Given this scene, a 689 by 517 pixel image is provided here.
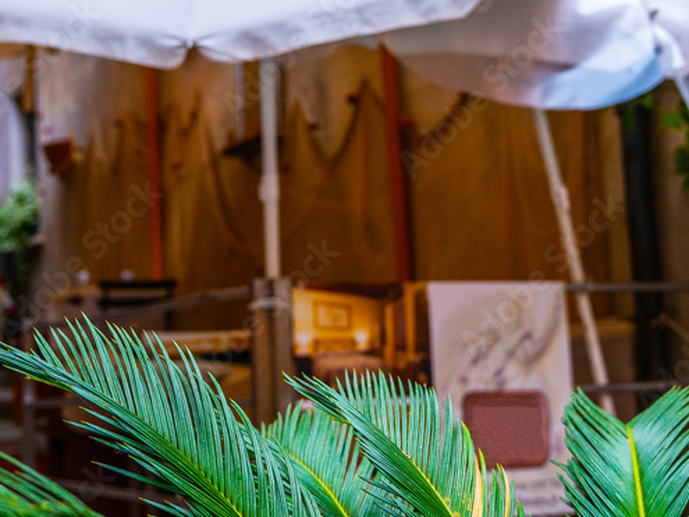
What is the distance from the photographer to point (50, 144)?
10300 millimetres

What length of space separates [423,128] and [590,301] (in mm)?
1700

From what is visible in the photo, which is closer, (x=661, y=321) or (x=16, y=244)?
(x=661, y=321)

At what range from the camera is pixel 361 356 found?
3.61 meters

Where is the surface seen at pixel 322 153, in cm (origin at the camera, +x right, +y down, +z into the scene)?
(-15, -69, 737)

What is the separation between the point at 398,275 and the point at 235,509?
4951 millimetres

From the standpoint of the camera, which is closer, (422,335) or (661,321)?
(422,335)

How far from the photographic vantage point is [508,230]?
5.67m

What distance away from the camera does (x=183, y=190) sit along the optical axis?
30.1ft

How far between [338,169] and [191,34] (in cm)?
380

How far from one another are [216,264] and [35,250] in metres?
3.66

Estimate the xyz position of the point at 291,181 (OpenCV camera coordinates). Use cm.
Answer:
(-36, -53, 776)

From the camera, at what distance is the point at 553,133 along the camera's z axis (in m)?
5.49

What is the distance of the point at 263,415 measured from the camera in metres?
3.59

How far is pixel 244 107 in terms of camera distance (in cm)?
813

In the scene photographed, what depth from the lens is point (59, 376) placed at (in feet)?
5.27

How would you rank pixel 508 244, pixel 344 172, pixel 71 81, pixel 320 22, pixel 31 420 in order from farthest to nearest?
pixel 71 81
pixel 344 172
pixel 508 244
pixel 31 420
pixel 320 22

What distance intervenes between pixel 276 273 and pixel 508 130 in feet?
7.00

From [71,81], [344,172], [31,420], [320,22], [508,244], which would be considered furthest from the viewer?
[71,81]

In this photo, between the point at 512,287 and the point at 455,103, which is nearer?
the point at 512,287

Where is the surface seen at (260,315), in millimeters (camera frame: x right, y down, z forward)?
(-262, 179, 3528)

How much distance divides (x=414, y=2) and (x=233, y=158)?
17.2 ft

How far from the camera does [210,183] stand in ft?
28.0
